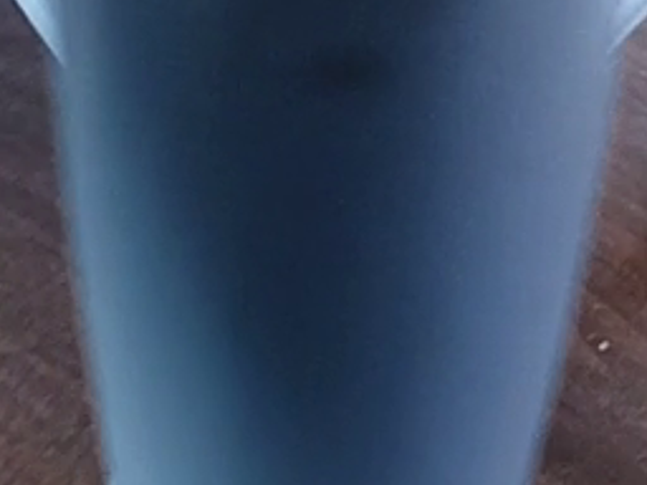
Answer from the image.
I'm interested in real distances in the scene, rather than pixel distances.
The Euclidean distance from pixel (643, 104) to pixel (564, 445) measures 13.5 centimeters.
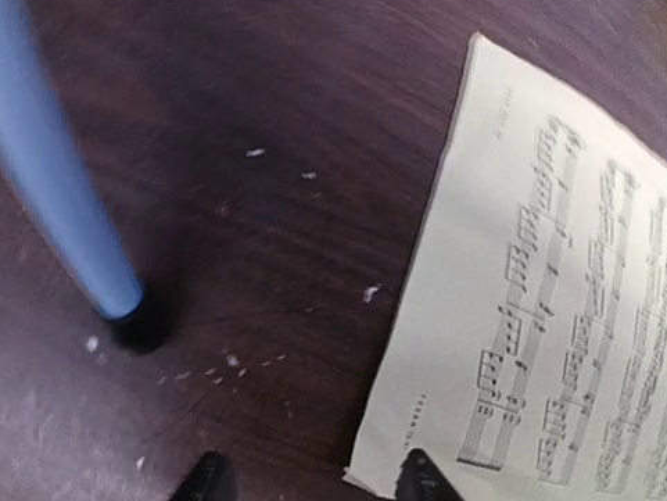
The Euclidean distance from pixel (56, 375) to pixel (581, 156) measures 25.1 centimeters.
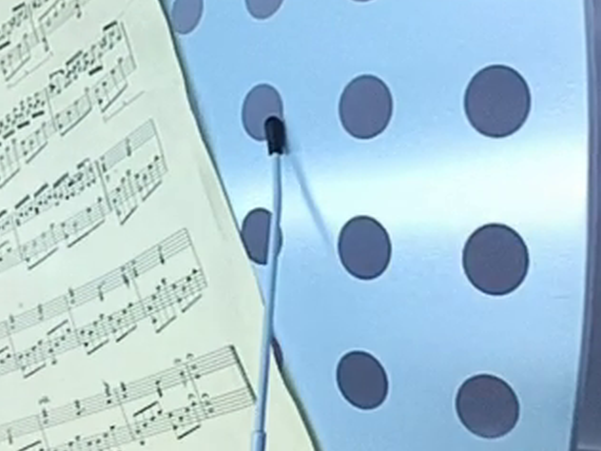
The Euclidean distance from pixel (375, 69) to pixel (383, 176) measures 3.2 centimeters.
